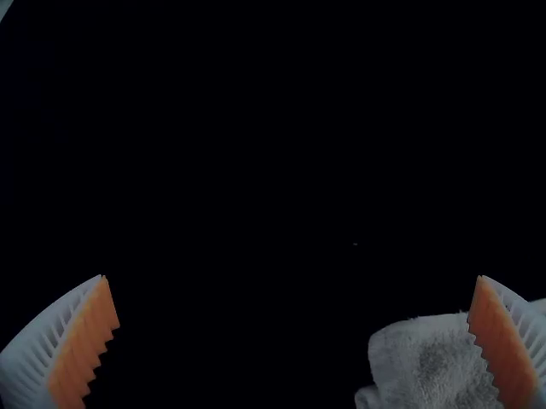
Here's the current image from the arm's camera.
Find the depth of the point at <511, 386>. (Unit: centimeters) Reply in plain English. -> The depth of the point at <511, 386> is 9.7 centimeters.
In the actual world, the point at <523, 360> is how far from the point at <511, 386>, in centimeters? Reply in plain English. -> The real-world distance between the point at <523, 360> and the point at <511, 386> is approximately 0.8 centimeters.
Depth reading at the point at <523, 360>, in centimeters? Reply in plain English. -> The point at <523, 360> has a depth from the camera of 9.5 centimeters.
